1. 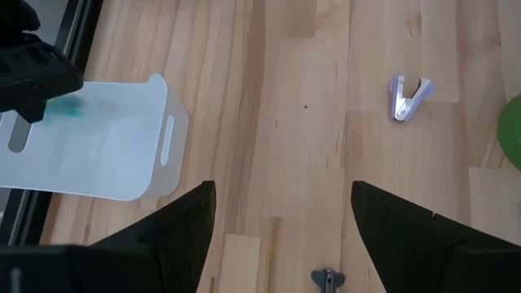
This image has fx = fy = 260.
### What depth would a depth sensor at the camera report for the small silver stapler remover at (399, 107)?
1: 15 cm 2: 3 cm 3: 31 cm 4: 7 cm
3

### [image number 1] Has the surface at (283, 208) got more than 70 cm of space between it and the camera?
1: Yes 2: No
2

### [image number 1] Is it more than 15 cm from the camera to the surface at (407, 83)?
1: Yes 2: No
1

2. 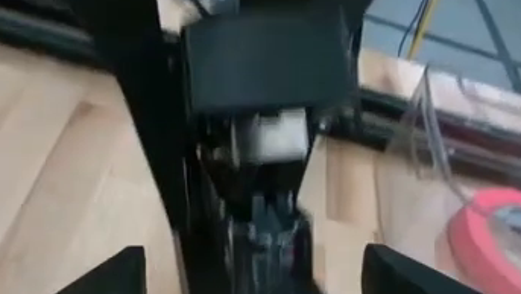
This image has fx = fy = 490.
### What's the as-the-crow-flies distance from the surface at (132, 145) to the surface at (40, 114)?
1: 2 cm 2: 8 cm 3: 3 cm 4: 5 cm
2

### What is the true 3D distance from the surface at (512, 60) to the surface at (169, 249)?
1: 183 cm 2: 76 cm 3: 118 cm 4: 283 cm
4

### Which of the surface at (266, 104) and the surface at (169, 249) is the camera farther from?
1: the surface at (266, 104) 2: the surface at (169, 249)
2

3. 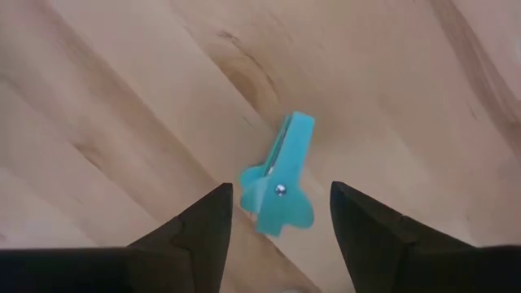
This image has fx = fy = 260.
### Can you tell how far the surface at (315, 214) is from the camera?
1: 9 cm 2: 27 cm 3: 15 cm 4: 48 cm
3

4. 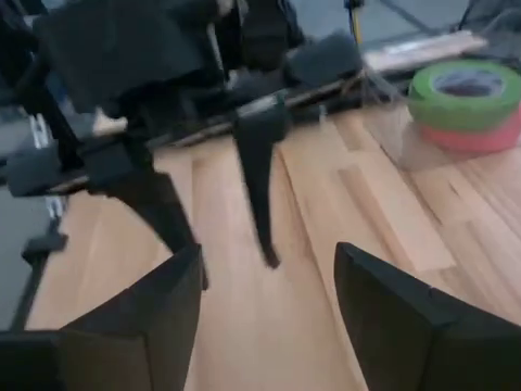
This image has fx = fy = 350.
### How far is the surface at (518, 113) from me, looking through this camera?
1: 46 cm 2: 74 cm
1

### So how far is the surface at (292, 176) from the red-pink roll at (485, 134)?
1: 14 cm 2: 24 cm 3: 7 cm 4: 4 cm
2

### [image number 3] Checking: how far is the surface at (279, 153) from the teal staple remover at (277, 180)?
1 cm

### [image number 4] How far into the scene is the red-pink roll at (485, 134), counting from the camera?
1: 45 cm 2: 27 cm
1

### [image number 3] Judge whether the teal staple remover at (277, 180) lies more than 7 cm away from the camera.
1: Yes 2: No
1

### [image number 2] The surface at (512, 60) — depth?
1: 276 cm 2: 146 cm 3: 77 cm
1

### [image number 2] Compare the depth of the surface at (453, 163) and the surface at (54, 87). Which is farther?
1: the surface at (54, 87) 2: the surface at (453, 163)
2

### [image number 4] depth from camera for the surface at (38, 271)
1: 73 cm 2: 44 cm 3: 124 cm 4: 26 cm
2

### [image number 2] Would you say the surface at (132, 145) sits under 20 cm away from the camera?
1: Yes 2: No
2

